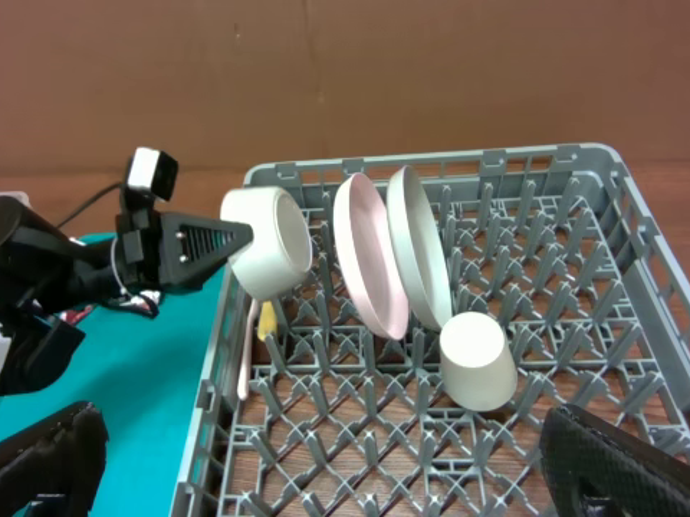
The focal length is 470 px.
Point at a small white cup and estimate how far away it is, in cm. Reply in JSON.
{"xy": [477, 364], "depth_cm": 41.3}
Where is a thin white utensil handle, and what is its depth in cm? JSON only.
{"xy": [247, 352], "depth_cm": 53.8}
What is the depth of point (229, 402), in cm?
49.6
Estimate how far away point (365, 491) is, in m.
0.458
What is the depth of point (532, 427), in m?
0.469
